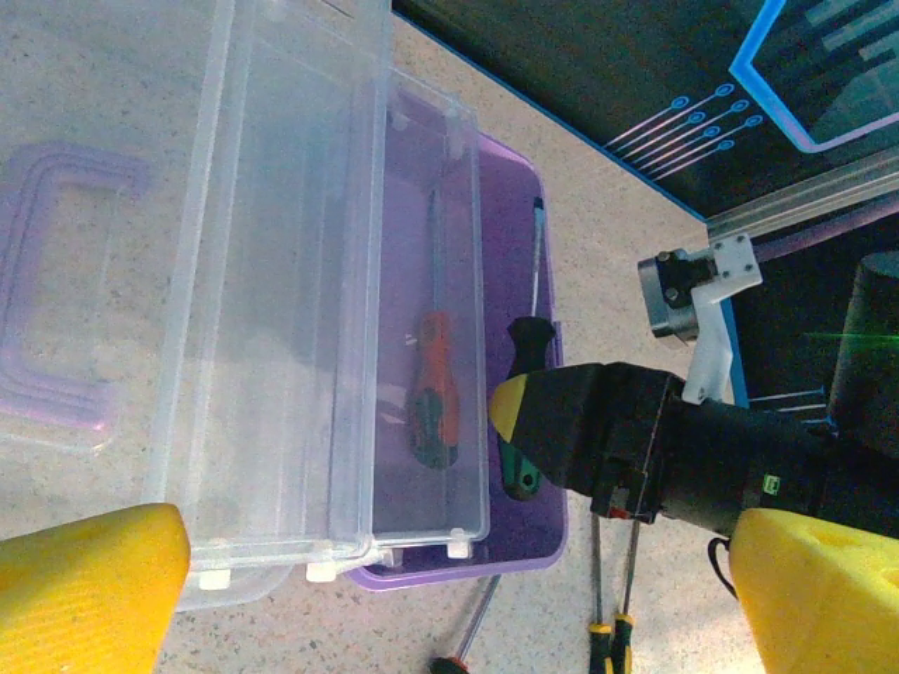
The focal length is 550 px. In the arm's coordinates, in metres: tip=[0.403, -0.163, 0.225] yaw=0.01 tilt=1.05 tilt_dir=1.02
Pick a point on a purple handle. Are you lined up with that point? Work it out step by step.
Purple handle: at (18, 281)
Going straight down, the gripper lands at: (245, 533)
Error right in the image ≈ -0.066 m
Error up in the image ≈ 0.101 m
Image right, in the arm's axes = (cos(yaw), sin(yaw)) = (cos(0.01), sin(0.01)) = (1.000, 0.010)
Image up, in the arm's axes = (-sin(yaw), cos(yaw)) = (-0.010, 1.000)
Move = error right · image right + error up · image up = -0.066 · (1.000, 0.010) + 0.101 · (-0.010, 1.000) = (-0.067, 0.100) m
Target = tip + move = (0.403, -0.163) + (-0.067, 0.100) = (0.336, -0.063) m
Length of the move = √((-0.067)² + 0.100²) = 0.120 m
Lined up (within 0.02 m)? 0.120 ≥ 0.02, so no
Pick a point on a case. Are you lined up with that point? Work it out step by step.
Case: at (540, 551)
Going straight down, the gripper lands at: (245, 533)
Error right in the image ≈ 0.194 m
Error up in the image ≈ -0.008 m
Image right, in the arm's axes = (cos(yaw), sin(yaw)) = (cos(0.01), sin(0.01)) = (1.000, 0.010)
Image up, in the arm's axes = (-sin(yaw), cos(yaw)) = (-0.010, 1.000)
Move = error right · image right + error up · image up = 0.194 · (1.000, 0.010) + (-0.008) · (-0.010, 1.000) = (0.194, -0.006) m
Target = tip + move = (0.403, -0.163) + (0.194, -0.006) = (0.597, -0.169) m
Length of the move = √(0.194² + (-0.006)²) = 0.194 m
Lined up (within 0.02 m)? 0.194 ≥ 0.02, so no
